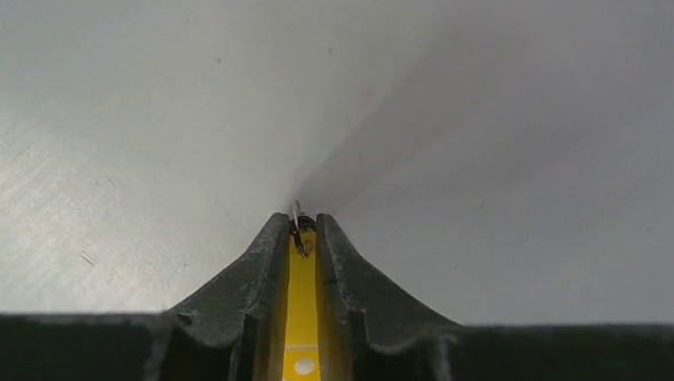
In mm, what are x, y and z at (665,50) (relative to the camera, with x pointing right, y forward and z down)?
(102, 158, -44)

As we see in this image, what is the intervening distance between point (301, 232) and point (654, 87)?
12.0 centimetres

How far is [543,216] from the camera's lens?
165 mm

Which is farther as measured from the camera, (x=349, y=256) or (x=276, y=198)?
(x=276, y=198)

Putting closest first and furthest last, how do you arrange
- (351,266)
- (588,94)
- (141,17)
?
1. (351,266)
2. (141,17)
3. (588,94)

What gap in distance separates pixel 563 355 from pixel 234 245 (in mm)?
129

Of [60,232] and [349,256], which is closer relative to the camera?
[349,256]

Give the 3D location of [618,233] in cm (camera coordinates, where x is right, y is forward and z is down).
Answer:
(9.2, 16.9, 1.4)

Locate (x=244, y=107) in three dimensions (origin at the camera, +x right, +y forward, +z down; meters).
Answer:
(-0.028, 0.145, -0.025)

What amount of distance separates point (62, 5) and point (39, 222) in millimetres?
64

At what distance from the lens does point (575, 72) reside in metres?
0.156

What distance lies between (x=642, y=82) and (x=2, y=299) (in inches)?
8.31

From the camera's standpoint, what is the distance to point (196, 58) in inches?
5.54

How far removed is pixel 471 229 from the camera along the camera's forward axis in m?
0.162

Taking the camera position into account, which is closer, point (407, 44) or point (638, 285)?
point (407, 44)

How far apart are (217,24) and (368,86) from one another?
0.048m

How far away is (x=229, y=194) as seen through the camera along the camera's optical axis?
0.150m

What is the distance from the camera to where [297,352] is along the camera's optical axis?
0.161 metres

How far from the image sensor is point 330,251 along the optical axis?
0.113 metres

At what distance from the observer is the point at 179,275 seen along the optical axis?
0.505 feet

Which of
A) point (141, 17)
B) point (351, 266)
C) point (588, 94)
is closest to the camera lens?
point (351, 266)

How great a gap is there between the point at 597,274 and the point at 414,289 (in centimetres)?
6.2

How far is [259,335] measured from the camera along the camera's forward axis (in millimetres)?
66
